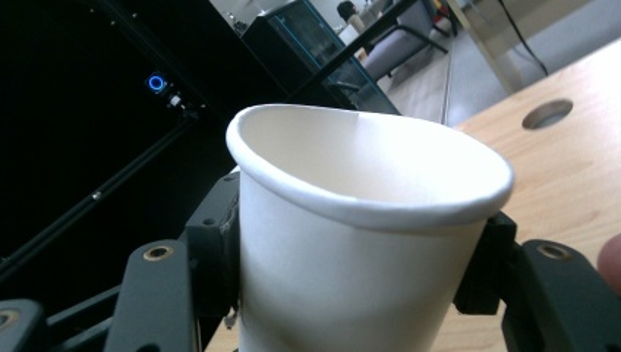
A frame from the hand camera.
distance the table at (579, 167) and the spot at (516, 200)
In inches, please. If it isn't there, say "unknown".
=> about 2.2 inches
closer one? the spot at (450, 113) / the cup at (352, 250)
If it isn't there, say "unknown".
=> the cup at (352, 250)
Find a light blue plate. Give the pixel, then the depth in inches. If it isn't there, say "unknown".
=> unknown
